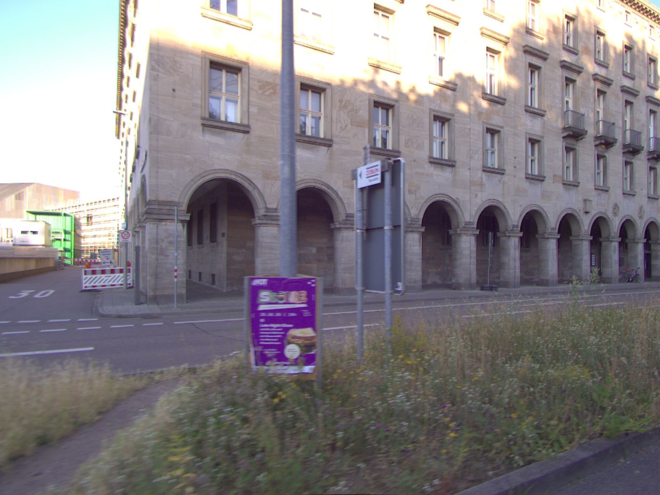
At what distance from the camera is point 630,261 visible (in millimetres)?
29745

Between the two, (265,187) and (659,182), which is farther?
(659,182)

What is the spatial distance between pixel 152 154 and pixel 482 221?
2083 centimetres

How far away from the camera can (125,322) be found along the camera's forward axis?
33.2 ft

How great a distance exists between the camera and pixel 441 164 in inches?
807

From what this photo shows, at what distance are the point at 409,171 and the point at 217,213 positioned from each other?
31.3 ft

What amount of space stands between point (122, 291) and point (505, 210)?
19.6 meters

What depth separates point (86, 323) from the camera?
9.96m

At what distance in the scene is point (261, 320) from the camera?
10.3 meters

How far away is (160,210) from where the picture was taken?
14177 mm

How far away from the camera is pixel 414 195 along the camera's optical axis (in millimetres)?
19531

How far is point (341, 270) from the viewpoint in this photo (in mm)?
17607

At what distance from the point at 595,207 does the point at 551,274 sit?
21.7 feet

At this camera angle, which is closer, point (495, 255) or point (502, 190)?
point (502, 190)

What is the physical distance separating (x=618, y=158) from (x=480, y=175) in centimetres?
1468

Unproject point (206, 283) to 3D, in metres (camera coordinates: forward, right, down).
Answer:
(20.95, -6.23, 1.75)

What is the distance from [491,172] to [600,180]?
451 inches

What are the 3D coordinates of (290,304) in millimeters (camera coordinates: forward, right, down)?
(3644, -348, 492)

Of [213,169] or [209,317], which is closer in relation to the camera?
[209,317]

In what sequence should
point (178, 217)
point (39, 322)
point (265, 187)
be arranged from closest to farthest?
1. point (39, 322)
2. point (178, 217)
3. point (265, 187)

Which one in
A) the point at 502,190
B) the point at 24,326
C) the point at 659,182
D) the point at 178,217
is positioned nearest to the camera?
the point at 24,326

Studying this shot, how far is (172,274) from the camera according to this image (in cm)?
1334

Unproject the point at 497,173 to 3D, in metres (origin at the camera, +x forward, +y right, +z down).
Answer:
(22.37, 9.39, -3.98)
